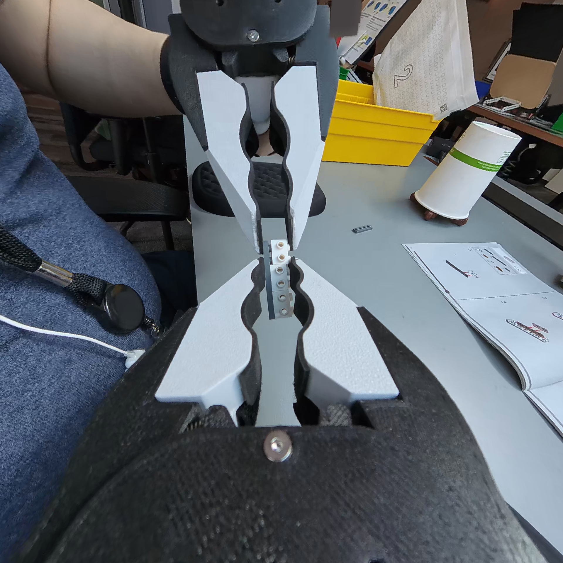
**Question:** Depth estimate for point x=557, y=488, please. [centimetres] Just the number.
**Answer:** 15.8

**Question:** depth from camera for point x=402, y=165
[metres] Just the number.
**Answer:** 0.530

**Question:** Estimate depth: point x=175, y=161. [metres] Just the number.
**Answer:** 0.969

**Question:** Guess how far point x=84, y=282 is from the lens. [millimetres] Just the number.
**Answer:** 128

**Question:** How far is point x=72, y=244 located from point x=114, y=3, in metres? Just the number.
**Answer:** 0.691

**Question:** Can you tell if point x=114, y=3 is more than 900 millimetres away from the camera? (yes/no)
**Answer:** No.

